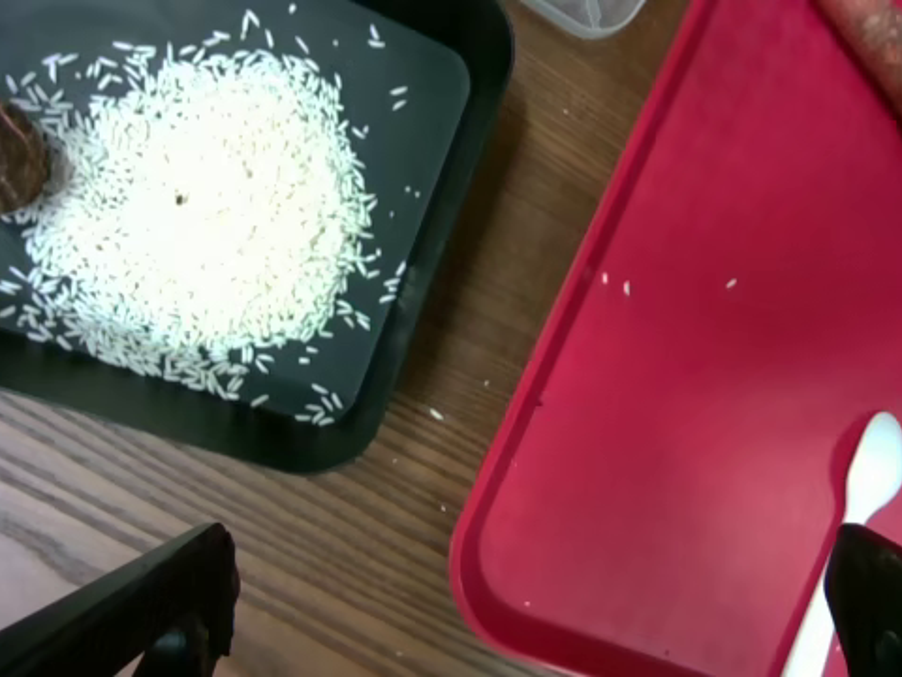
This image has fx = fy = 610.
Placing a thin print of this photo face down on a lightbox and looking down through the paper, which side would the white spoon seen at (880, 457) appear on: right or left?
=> Left
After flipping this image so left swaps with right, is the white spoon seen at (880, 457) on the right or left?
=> Left
